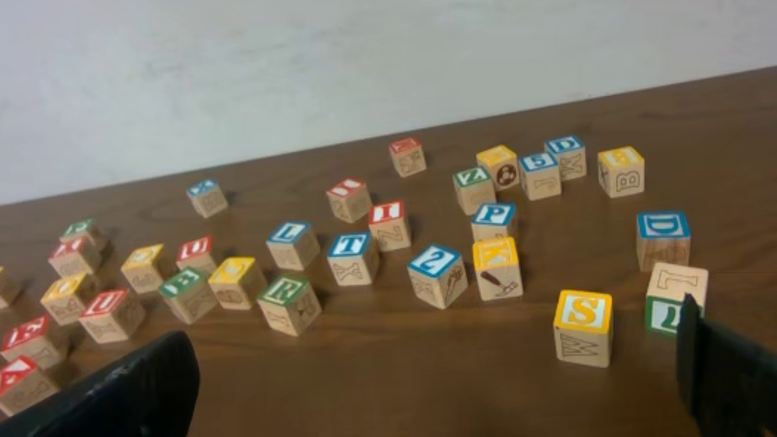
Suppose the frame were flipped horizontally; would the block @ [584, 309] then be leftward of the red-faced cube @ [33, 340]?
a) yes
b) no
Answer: a
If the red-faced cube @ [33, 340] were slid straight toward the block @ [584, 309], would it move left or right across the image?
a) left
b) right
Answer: b
